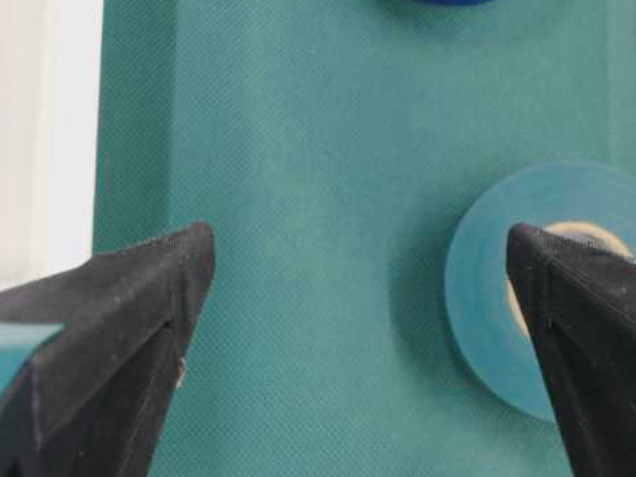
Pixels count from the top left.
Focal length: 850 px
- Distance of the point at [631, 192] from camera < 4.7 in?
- no
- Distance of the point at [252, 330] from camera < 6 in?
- no
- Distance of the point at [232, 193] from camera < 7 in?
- no
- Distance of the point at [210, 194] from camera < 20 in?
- yes
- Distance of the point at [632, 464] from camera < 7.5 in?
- yes
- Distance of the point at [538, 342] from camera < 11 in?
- yes
